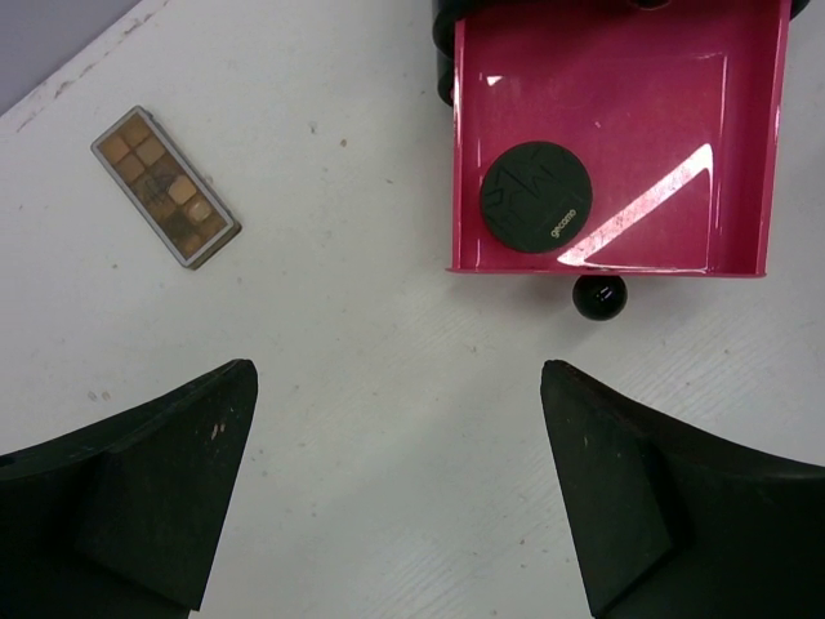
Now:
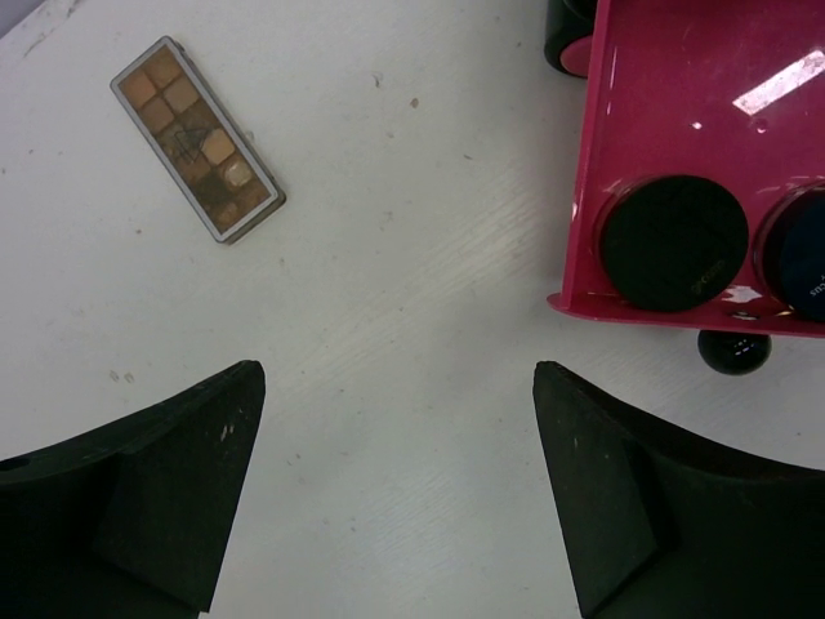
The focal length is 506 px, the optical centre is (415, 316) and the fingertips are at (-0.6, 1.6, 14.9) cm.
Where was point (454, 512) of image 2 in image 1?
[404, 488]
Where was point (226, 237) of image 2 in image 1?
[190, 263]
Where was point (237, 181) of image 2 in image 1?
[199, 216]
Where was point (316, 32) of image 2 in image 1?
[261, 95]
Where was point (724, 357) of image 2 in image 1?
[593, 306]
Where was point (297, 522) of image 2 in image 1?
[262, 515]
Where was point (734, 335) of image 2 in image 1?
[595, 282]
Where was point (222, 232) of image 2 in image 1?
[187, 259]
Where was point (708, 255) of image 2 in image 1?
[562, 205]
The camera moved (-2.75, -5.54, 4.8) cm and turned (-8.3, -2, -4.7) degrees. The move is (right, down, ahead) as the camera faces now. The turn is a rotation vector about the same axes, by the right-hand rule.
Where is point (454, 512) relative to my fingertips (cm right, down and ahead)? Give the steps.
In image 1: (404, 488)
Lens distortion: small
With the camera's turn undone = (404, 488) rotated by (8.3, 2, 4.7) degrees = (411, 409)
Disparity in y = 409 - 512 = -103 px
Pixels from centre = 409 - 316 = 93 px
Depth = (focal length * move down - pixels from centre * move ahead) / disparity = (506 * (-5.54) - 93 * 4.8) / (-103) = (-2803.24 - 446.4) / (-103) = -3249.64 / (-103) = 31.5 cm
Right of the camera = (x - centre x) * depth / focal length = (454 - 415) * 31.5 / 506 = 2.4 cm
Down from the camera = (y - centre y) * depth / focal length = (512 - 316) * 31.5 / 506 = 12.2 cm
From the fingertips = (right, down, depth) - fingertips = (2.4, 12.2, 31.5) - (-0.6, 1.6, 14.9) = (3.0, 10.6, 16.6) cm
Is that point where the fingertips would close? no
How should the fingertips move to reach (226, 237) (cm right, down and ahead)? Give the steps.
In image 1: (190, 263)
Lens distortion: small
With the camera's turn undone = (190, 263) rotated by (8.3, 2, 4.7) degrees = (213, 171)
Disparity in y = 171 - 237 = -66 px
Pixels from centre = 171 - 316 = -145 px
Depth = (focal length * move down - pixels from centre * move ahead) / disparity = (506 * (-5.54) - (-145) * 4.8) / (-66) = (-2803.24 - (-696)) / (-66) = -2107.24 / (-66) = 31.9 cm
Right of the camera = (x - centre x) * depth / focal length = (226 - 415) * 31.9 / 506 = -11.9 cm
Down from the camera = (y - centre y) * depth / focal length = (237 - 316) * 31.9 / 506 = -5.0 cm
From the fingertips = (right, down, depth) - fingertips = (-11.9, -5.0, 31.9) - (-0.6, 1.6, 14.9) = (-11.3, -6.6, 17.0) cm
Is that point where the fingertips would close? no
